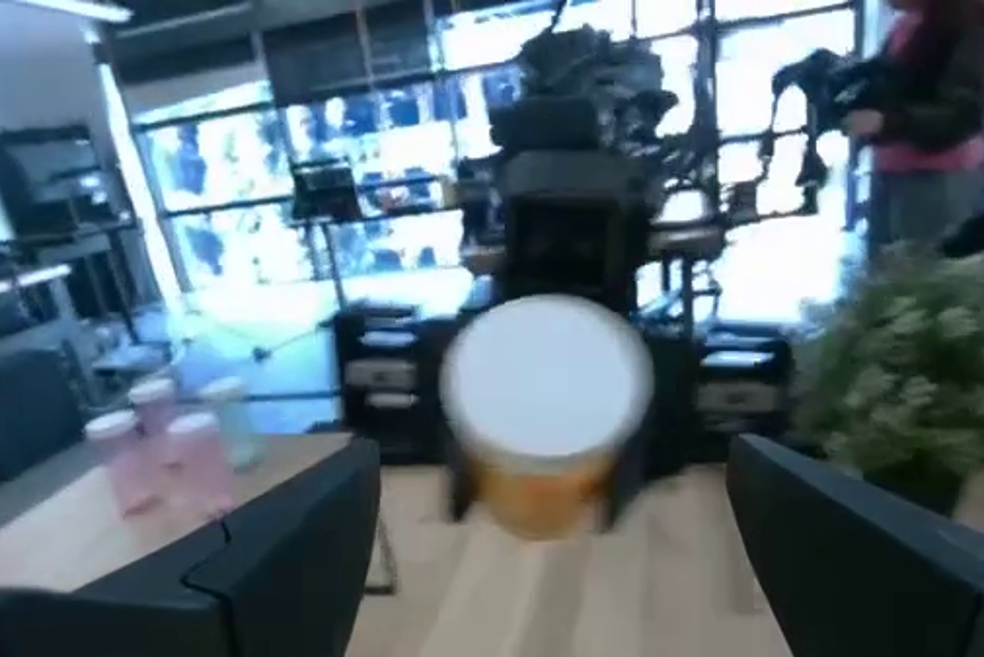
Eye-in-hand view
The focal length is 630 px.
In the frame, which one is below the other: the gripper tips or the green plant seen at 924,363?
the gripper tips

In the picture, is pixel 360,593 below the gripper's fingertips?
yes

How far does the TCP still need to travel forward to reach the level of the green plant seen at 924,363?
about 29.4 cm

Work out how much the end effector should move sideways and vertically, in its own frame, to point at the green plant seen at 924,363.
right by 27.4 cm, down by 9.1 cm

